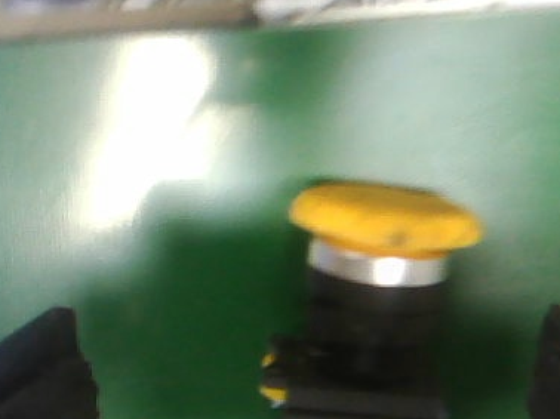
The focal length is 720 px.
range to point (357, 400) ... 13.9 cm
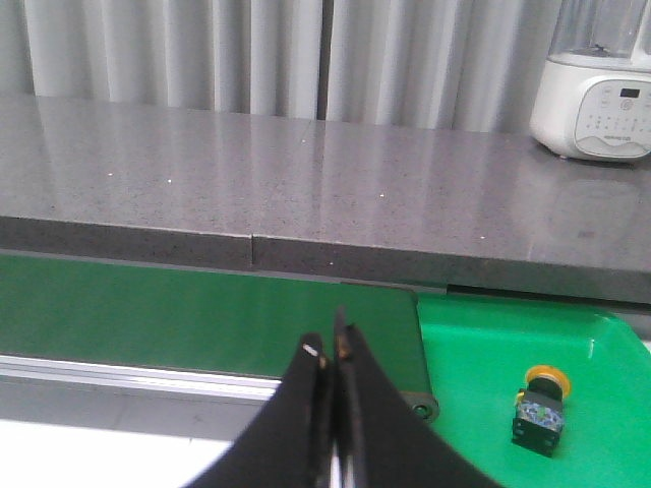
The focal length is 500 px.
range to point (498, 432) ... 44.1 cm
